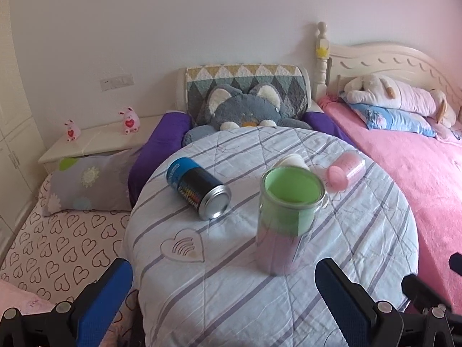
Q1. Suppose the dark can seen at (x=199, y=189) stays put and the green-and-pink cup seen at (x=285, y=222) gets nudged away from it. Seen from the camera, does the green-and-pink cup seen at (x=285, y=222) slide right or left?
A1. right

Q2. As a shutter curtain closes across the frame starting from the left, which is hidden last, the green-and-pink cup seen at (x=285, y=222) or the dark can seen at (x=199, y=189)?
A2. the green-and-pink cup

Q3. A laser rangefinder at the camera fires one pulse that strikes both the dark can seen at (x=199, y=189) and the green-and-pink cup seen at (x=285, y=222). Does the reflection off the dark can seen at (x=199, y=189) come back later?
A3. yes

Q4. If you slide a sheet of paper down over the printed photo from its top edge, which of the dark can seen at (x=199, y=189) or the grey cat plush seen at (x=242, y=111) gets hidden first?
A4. the grey cat plush

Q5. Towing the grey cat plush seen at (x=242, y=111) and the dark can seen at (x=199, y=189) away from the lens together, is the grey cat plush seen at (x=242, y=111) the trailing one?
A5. no

